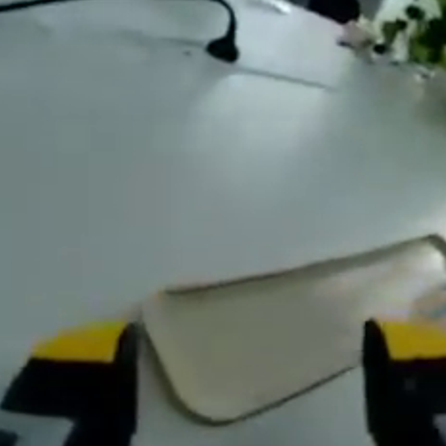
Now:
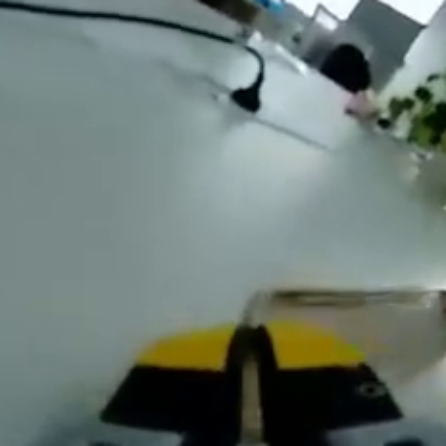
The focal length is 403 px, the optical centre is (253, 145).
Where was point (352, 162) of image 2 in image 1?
[354, 96]
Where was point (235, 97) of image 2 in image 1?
[210, 50]
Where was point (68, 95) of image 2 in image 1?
[32, 88]
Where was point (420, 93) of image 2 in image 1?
[410, 12]
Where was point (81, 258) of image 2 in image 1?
[59, 257]
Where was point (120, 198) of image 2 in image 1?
[96, 184]
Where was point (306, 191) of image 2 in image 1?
[305, 134]
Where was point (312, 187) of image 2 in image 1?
[310, 129]
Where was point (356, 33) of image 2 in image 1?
out of view
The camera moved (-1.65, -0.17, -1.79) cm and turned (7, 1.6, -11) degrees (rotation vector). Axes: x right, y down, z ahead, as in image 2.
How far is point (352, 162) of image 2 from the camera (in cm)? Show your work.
Match in image 1: (354, 96)
Lens distortion: small
With the camera's turn undone = (354, 96) rotated by (-7, -1.6, 11) degrees = (344, 164)
Parallax in x = 344 − 352 = -8 px, too small to triangulate
Depth ≈ 57.0 cm
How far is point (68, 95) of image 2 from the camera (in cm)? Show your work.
Match in image 1: (32, 88)
Lens distortion: too large to triangulate
Depth ≈ 23.5 cm
